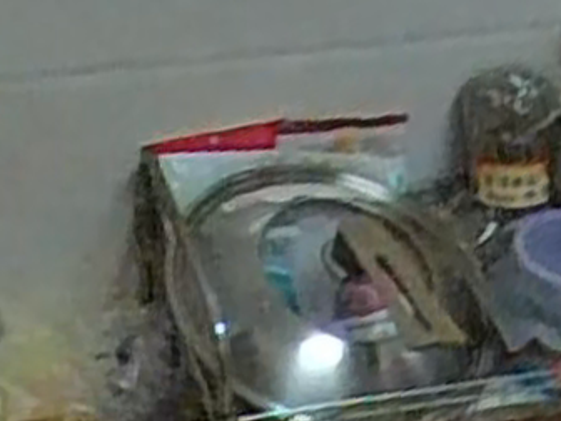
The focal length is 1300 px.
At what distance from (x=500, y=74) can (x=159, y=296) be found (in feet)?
1.344

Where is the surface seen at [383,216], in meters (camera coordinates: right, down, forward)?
(0.098, 0.006, 1.246)

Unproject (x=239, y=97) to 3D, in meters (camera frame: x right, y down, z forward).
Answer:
(-0.040, -0.111, 1.289)

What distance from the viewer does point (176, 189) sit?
4.170ft

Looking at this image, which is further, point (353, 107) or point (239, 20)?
point (353, 107)

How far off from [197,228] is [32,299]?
0.185m

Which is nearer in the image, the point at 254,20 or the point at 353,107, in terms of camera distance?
the point at 254,20

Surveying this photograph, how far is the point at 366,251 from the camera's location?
123.2cm

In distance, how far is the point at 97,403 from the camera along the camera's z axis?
1241mm

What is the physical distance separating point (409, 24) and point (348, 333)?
0.310m

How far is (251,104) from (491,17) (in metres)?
0.254

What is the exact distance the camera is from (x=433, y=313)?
1235 millimetres

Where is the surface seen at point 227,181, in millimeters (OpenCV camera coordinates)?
(-52, -29, 1286)

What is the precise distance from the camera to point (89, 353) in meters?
1.250

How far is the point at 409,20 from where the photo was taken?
1277mm

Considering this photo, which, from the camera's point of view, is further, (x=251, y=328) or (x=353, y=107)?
(x=353, y=107)

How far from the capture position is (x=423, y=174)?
1345mm

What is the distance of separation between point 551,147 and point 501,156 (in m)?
0.054

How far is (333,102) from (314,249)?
0.591ft

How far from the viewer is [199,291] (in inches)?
48.53

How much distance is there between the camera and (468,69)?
133.5 centimetres
